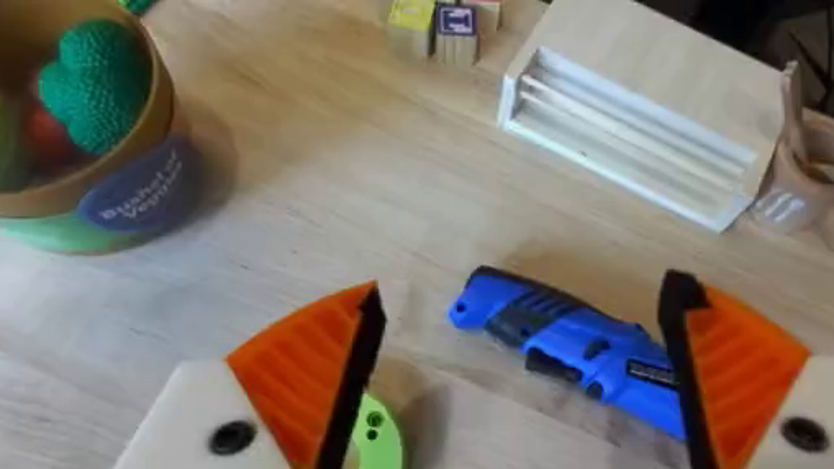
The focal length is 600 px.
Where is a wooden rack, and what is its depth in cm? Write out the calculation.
Pixel: (638, 107)
Opposite edges: (527, 42), (770, 162)
Size in the image = √((770 - 527)² + (162 - 42)²) = 271 px
True size ≈ 19.5 cm
Distance from the camera = focal length · true size / size in the image = 600 · 19.5 / 271 = 43.2 cm
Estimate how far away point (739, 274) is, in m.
0.442
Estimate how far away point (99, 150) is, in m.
0.327
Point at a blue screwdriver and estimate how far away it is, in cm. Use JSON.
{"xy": [579, 343], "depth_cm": 36.0}
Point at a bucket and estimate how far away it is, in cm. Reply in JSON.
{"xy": [71, 156], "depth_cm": 32.9}
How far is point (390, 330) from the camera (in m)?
0.393
